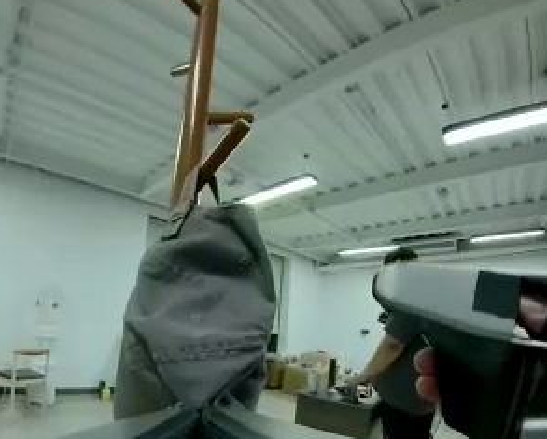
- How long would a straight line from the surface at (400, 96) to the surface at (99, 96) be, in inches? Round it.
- 126 in.
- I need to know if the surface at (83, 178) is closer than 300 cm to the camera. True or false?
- False.
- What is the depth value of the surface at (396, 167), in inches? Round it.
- 170 in.
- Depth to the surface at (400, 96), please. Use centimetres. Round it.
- 296 cm.
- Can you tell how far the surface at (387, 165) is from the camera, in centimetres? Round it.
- 427 cm.
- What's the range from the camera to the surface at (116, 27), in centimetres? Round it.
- 200 cm.
